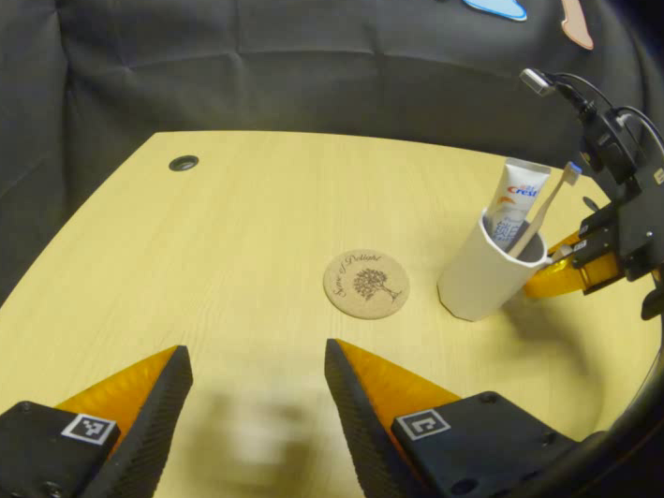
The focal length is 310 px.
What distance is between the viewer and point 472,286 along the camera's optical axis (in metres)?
0.341

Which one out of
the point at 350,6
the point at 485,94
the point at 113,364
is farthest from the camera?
the point at 485,94

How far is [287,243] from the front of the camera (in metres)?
0.447

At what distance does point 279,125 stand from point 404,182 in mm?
391

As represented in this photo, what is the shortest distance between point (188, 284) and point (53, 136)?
2.585 ft

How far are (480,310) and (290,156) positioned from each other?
0.516 meters

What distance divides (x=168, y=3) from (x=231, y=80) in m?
0.337

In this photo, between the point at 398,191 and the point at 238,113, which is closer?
the point at 398,191

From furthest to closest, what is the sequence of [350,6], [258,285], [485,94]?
[485,94]
[350,6]
[258,285]

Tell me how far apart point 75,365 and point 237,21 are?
34.72 inches

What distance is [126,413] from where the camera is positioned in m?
0.076

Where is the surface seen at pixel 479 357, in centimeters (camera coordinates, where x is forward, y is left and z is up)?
(34.5, -21.0, -16.7)

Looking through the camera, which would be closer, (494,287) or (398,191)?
(494,287)

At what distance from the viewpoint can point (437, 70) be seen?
619mm

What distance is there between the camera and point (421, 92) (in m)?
0.671

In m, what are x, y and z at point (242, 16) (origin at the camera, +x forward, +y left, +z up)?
(0.499, 0.177, 0.658)

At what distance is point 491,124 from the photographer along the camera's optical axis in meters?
0.723

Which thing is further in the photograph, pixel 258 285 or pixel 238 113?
pixel 238 113

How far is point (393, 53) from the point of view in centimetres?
59.4

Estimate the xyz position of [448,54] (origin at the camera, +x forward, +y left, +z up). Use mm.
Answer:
(579, -351, 545)

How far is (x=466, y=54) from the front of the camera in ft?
1.869

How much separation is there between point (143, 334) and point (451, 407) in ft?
1.169

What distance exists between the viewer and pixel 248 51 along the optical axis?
22.62 inches
